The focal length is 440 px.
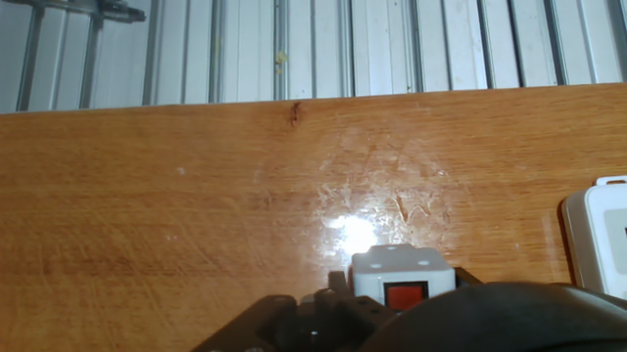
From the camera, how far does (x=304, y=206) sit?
278mm

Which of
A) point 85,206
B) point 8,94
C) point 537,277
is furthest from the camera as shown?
point 8,94

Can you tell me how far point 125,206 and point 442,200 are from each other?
0.657 feet

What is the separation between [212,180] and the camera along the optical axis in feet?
0.94

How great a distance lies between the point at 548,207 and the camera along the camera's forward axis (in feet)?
0.88

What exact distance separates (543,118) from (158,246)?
25.6 centimetres

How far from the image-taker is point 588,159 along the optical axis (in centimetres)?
27.5

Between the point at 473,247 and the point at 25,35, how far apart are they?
0.34 m

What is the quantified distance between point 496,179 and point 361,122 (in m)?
0.09

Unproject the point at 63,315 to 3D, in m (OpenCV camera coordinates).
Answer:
(-0.155, 0.083, 0.269)

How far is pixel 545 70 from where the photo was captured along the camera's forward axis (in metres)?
0.29

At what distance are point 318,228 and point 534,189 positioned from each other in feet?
0.44

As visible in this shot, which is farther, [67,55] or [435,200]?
[67,55]

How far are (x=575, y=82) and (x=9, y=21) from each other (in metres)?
0.40

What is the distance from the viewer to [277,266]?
27.0 cm

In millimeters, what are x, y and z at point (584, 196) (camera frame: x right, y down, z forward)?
(142, 10, 240)

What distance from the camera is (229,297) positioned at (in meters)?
0.27

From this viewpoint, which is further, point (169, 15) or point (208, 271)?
point (169, 15)

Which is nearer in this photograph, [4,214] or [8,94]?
[4,214]

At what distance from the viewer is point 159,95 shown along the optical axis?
309mm

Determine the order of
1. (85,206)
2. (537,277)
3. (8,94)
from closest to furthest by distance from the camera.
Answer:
1. (537,277)
2. (85,206)
3. (8,94)

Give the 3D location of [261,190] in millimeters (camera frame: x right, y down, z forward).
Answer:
(-38, 8, 283)

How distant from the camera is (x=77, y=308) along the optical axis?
0.27m
